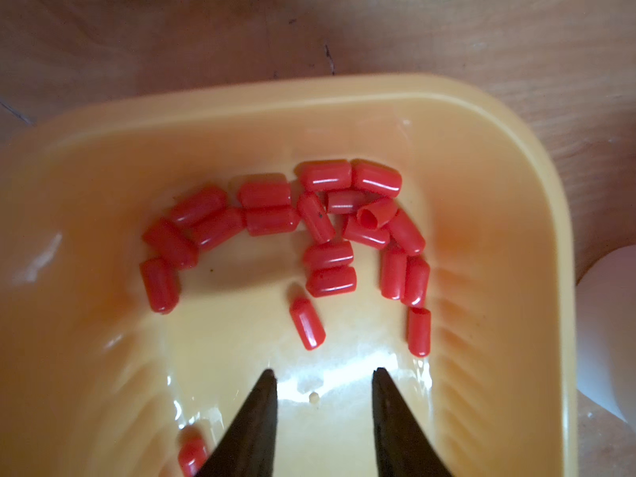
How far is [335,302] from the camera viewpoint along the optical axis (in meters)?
0.138

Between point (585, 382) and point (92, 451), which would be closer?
point (92, 451)

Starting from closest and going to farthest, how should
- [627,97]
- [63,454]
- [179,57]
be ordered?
[63,454] < [179,57] < [627,97]

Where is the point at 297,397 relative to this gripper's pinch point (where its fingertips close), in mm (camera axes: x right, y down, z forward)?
(-12, 29, 44)

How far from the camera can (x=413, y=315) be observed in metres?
0.140

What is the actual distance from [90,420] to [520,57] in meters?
0.242

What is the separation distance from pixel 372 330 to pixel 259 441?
82 millimetres

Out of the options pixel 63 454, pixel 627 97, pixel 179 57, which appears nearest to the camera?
pixel 63 454

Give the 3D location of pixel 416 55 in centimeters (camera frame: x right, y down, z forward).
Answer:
(4.8, -8.4, 12.7)

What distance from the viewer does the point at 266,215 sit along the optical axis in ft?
0.391

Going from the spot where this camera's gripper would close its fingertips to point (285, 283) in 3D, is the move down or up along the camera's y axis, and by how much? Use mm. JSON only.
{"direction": "up", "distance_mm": 27}

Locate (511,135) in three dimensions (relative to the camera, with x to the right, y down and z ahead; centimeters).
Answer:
(5.4, -2.7, 7.2)

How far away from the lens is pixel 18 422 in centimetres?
7.2

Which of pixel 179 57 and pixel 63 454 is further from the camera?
pixel 179 57

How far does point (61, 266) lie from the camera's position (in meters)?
0.082

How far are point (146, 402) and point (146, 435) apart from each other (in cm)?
1.3

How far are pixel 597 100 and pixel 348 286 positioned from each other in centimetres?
17.3

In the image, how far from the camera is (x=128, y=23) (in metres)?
0.111

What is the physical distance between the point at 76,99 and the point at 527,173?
0.173 meters

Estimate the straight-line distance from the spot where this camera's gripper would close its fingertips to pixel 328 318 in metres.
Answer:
0.043

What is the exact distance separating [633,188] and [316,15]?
206 millimetres

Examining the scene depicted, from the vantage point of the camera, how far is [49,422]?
0.080m

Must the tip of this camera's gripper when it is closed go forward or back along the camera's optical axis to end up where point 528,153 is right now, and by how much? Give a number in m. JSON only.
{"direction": "back", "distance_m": 0.022}

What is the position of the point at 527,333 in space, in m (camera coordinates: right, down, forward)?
(0.078, 0.033, 0.100)

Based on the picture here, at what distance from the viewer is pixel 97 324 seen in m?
0.103

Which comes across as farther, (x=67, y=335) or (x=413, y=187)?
(x=413, y=187)

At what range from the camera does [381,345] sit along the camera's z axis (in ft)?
0.475
